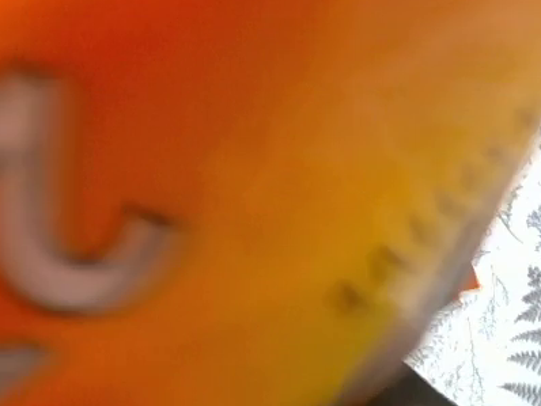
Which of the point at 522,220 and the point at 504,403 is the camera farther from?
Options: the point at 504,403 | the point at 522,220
the point at 522,220
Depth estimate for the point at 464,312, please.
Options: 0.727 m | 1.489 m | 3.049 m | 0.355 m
0.355 m
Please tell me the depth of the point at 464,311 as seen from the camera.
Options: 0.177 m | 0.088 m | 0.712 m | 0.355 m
0.355 m
